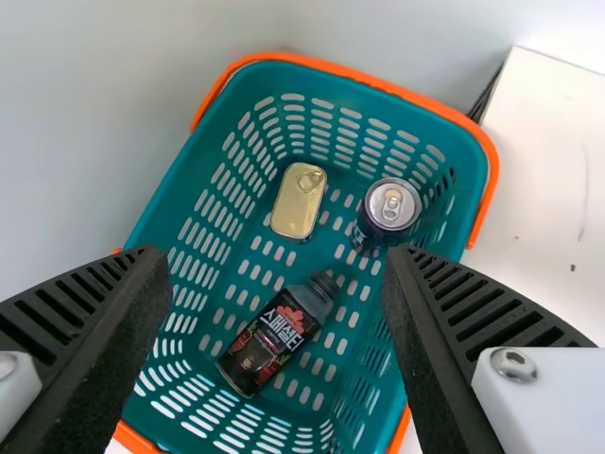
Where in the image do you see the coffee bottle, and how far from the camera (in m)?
(274,336), 0.413 m

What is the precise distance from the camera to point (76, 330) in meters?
0.08

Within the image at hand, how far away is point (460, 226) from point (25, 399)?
0.30 m

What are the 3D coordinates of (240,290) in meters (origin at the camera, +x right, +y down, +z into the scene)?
(-0.084, 0.094, 0.500)

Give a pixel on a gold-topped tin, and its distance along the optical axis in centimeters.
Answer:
(298, 200), 47.5 centimeters

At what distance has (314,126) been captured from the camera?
457 mm

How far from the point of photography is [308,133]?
47.5 cm

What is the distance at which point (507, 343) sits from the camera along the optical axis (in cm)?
7.6

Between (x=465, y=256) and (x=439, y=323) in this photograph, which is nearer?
(x=439, y=323)

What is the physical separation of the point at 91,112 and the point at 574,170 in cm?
47.7

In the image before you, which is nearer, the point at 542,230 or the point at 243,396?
the point at 542,230

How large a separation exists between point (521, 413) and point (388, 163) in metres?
0.42

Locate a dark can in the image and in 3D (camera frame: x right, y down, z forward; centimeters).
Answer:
(393, 203), at (9.0, -1.7, 36.3)

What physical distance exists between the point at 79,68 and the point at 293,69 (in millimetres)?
193

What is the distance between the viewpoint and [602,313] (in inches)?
13.32

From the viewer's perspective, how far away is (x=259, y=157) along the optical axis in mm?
461

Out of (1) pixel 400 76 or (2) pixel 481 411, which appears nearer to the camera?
(2) pixel 481 411

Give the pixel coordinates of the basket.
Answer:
(143, 236)

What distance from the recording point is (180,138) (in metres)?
0.45

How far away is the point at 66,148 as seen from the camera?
12.75 inches

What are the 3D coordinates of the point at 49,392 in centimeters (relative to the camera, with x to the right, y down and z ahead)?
(-4.5, 3.0, 6.4)
